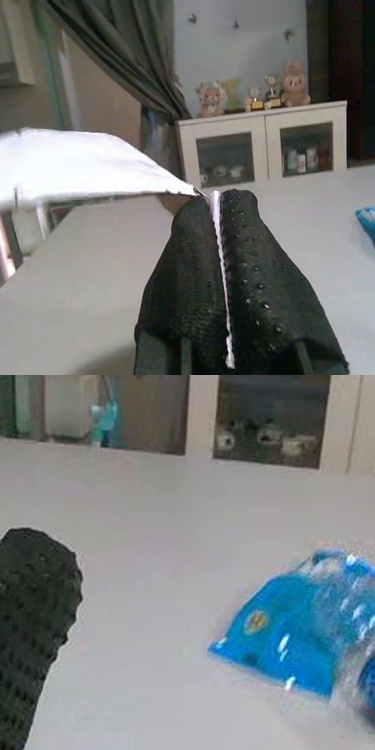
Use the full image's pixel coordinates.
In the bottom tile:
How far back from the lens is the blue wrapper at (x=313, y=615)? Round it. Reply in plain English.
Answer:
15 in.
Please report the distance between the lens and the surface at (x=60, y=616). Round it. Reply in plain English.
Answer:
That's 4 in.
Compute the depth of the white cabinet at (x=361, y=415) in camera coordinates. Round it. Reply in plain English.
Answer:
Approximately 49 in.
